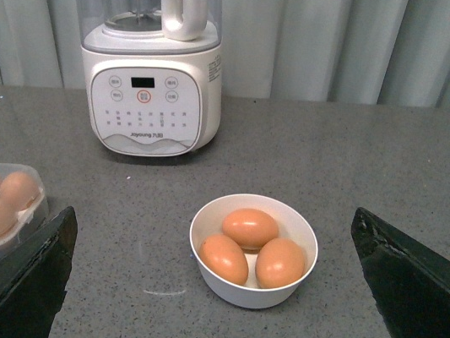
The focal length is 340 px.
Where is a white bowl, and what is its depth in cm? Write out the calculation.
Pixel: (295, 228)
Opposite edges: (207, 203), (294, 290)
Apparent size = sqrt((294 - 207)^2 + (290 - 203)^2) = 123 px
Physical size: about 11.6 cm
Distance = focal length * physical size / apparent size = 340 * 11.6 / 123 = 32.1 cm
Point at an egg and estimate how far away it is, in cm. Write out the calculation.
Pixel: (279, 263)
Opposite edges: (280, 237), (280, 286)
Apparent size = 286 - 237 = 49 px
Physical size: about 4.7 cm
Distance = focal length * physical size / apparent size = 340 * 4.7 / 49 = 32.6 cm
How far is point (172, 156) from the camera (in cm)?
52.1
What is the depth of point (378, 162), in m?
0.50
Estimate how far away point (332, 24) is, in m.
0.63
